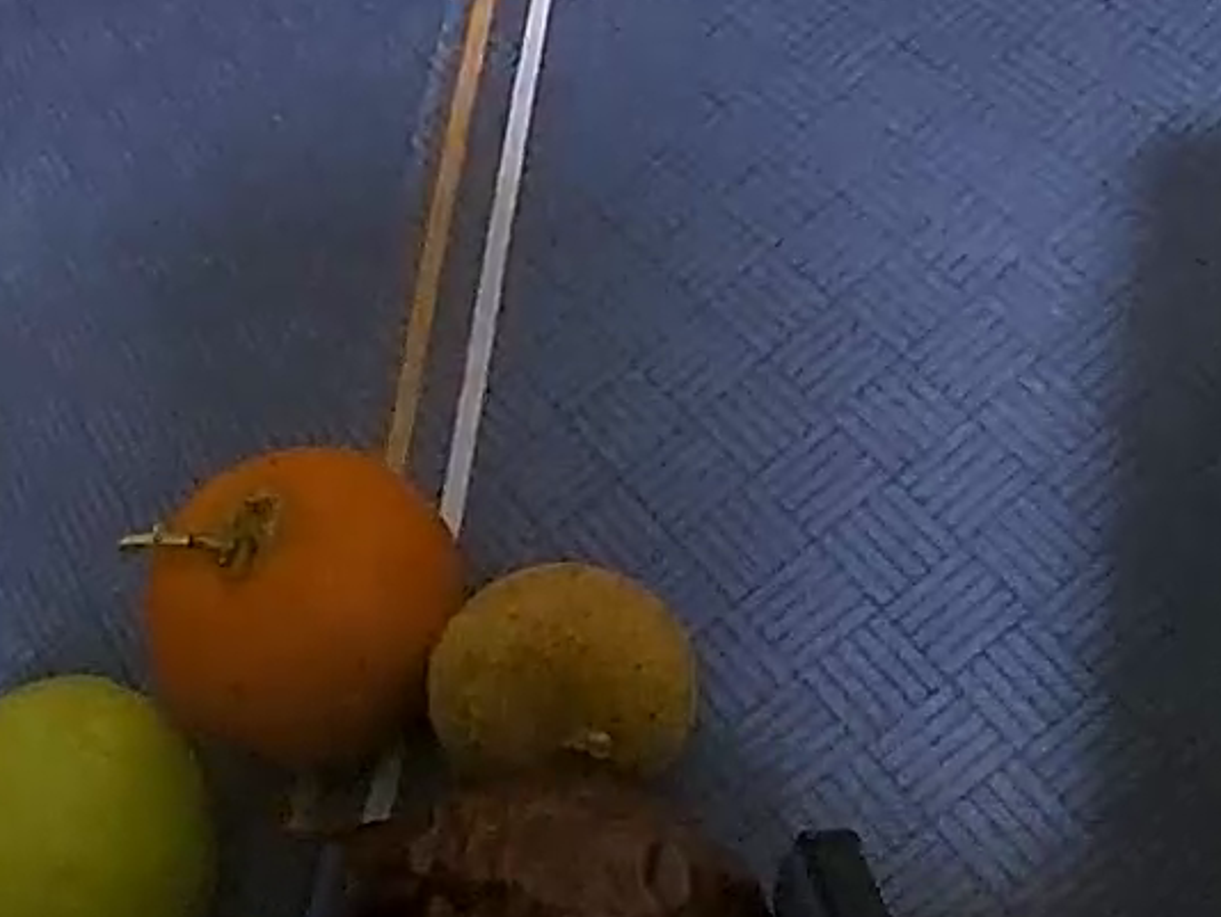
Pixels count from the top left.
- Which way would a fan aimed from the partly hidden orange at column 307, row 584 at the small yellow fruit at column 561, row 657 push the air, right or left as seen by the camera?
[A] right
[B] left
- A
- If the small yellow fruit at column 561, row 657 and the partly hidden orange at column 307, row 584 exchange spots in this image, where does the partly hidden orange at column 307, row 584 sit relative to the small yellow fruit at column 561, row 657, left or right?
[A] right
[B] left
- A
